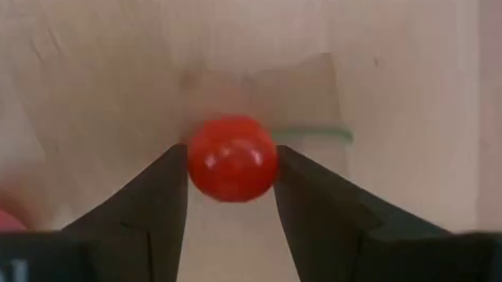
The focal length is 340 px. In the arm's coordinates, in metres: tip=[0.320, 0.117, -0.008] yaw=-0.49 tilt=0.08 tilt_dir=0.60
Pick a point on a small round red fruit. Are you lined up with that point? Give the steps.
Small round red fruit: pixel (233, 159)
Spot straight below the gripper: (236, 164)
Offset right in the picture ≈ -0.003 m
Offset up in the picture ≈ 0.008 m
Picture right, in the arm's axes = (cos(yaw), sin(yaw)) = (cos(-0.49), sin(-0.49)) = (0.882, -0.471)
Picture up, in the arm's axes = (-sin(yaw), cos(yaw)) = (0.471, 0.882)
Move = offset right × picture right + offset up × picture up = -0.003 × (0.882, -0.471) + 0.008 × (0.471, 0.882) = (0.001, 0.008) m
New position = tip + move = (0.320, 0.117) + (0.001, 0.008) = (0.321, 0.125) m
Length of the move = √(0.001² + 0.008²) = 0.008 m
Lined up (within 0.02 m)? 0.008 < 0.02, so yes
